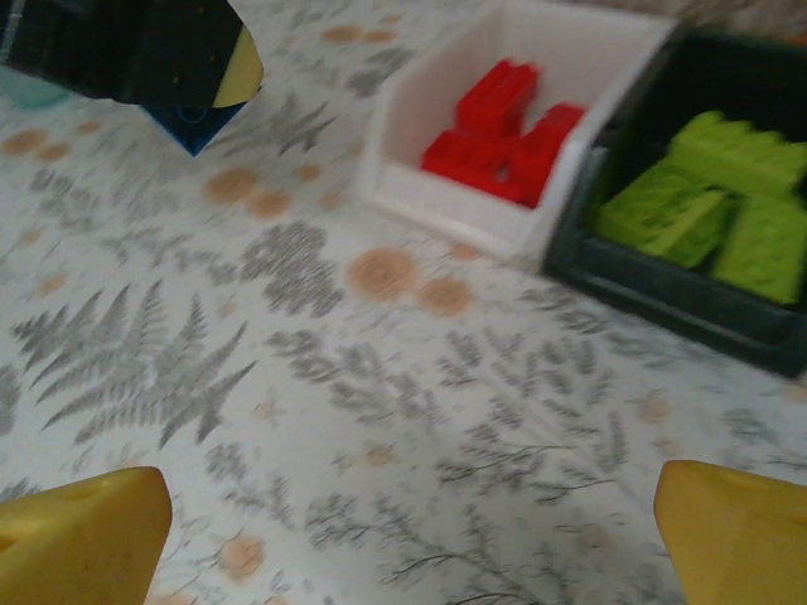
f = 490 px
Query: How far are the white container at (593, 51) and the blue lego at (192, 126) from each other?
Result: approximately 10.1 inches
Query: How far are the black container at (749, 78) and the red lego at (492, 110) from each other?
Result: approximately 5.8 inches
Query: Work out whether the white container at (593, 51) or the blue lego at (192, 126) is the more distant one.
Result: the white container
